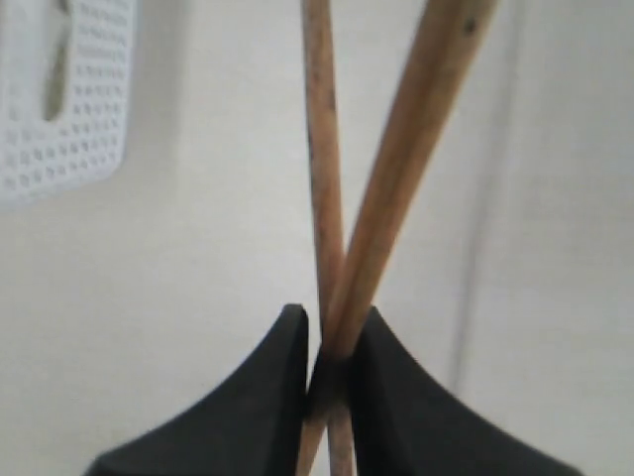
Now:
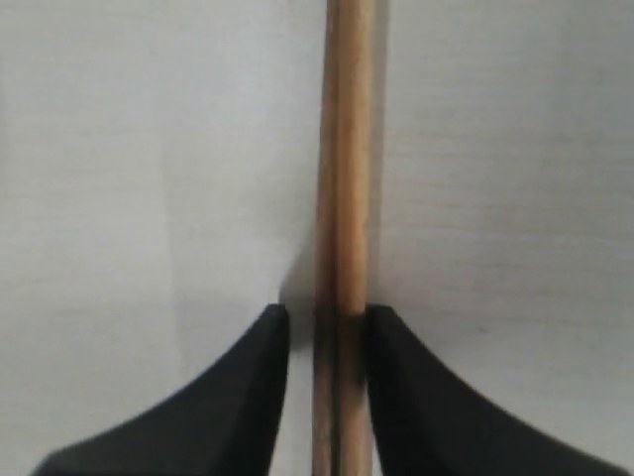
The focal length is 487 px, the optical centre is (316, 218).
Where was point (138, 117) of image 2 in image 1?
[255, 170]
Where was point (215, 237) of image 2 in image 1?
[287, 226]
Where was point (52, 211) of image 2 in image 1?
[207, 214]
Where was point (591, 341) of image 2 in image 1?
[461, 275]
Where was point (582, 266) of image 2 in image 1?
[453, 239]
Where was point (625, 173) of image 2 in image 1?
[467, 197]
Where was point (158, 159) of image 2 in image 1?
[263, 189]
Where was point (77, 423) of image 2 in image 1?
[204, 331]
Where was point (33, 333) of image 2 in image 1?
[187, 279]
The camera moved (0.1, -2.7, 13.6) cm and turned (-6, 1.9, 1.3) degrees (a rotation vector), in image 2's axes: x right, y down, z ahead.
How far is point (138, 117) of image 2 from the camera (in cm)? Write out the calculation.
Same point in image 1: (255, 170)
Lens distortion: small
With the camera's turn undone = (255, 170) rotated by (6, -1.9, -1.3) degrees = (236, 119)
Shift in x = 236 - 138 = 98 px
Pixels from centre = 236 - 316 = -80 px
Depth = (focal length · move right - pixels from centre · move ahead) / shift = (487 · 0.1 - (-80) · 13.6) / 98 = (48.7 - (-1088)) / 98 = 1136.7 / 98 = 11.6 cm
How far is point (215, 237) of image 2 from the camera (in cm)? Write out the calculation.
Same point in image 1: (287, 226)
Lens distortion: small
With the camera's turn undone = (287, 226) rotated by (6, -1.9, -1.3) degrees = (270, 176)
Shift in y = 176 - 237 = -61 px
Pixels from centre = 176 - 218 = -42 px
Depth = (focal length · move down - pixels from centre · move ahead) / shift = (487 · (-2.7) - (-42) · 13.6) / (-61) = (-1314.9 - (-571.2)) / (-61) = -743.7 / (-61) = 12.2 cm
